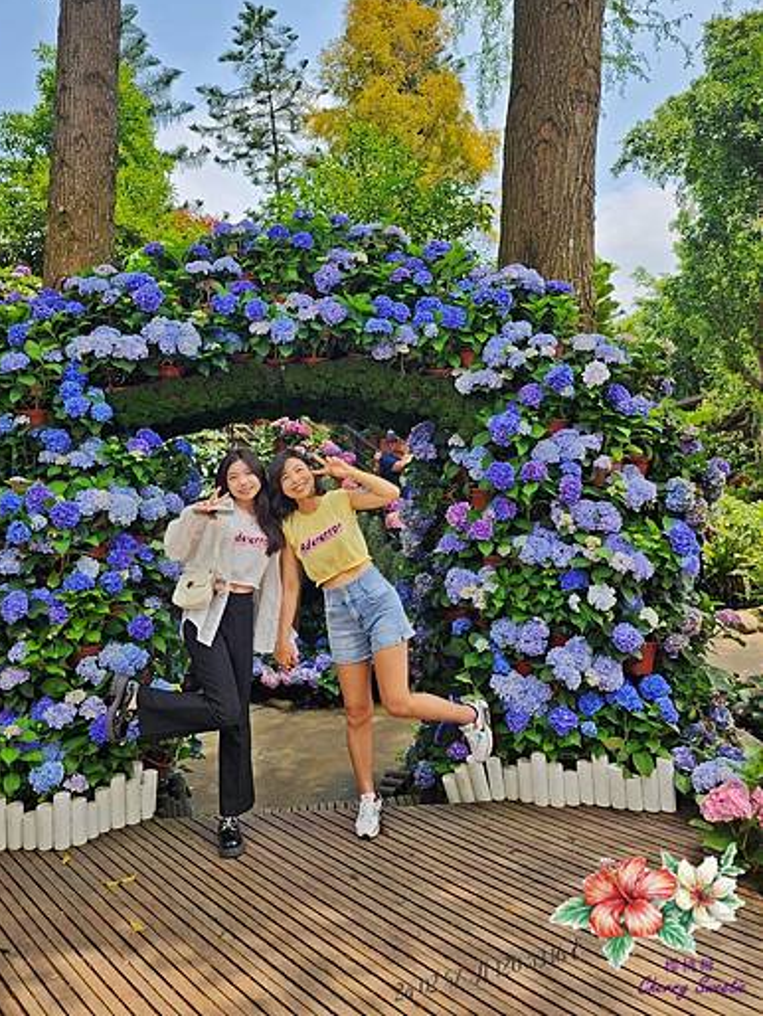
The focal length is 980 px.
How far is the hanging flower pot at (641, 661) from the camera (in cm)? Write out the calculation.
Opposite edges: (657, 643), (634, 677)
Actual size ≈ 15.7 cm
Size in the image = √((657 - 634)² + (677 - 643)²) = 41 px
Distance from the camera = focal length · actual size / size in the image = 980 · 15.7 / 41 = 375.3 cm
